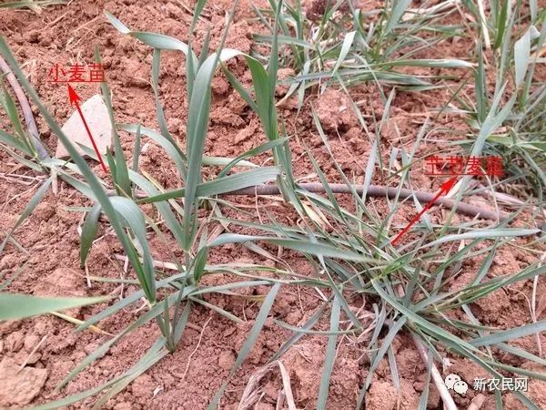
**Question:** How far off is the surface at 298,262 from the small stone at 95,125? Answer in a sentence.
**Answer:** I'd say 0.199 meters.

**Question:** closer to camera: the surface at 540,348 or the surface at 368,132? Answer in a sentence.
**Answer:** I'd say the surface at 540,348.

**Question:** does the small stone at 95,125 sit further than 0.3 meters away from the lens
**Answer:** yes

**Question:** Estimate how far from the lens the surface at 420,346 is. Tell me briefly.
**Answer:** Somewhere near 0.548 meters.

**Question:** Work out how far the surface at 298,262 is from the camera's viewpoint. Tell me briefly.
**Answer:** 0.575 meters, roughly.

